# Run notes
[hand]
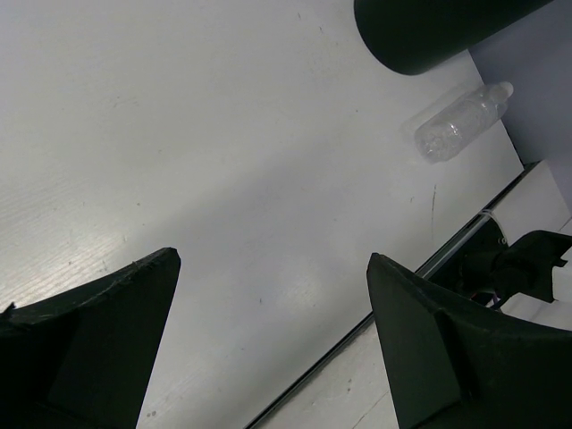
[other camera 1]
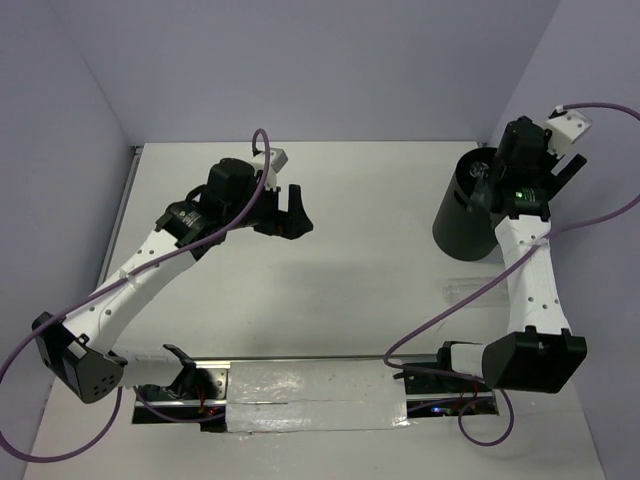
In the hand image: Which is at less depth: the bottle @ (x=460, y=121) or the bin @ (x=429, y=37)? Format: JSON {"result": "bin"}
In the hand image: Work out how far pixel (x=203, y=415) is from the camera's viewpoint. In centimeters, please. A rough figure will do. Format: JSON {"result_cm": 39}
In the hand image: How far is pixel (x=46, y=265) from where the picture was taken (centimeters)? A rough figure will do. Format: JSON {"result_cm": 34}
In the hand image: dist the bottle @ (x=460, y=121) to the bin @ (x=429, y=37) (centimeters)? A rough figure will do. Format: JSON {"result_cm": 16}
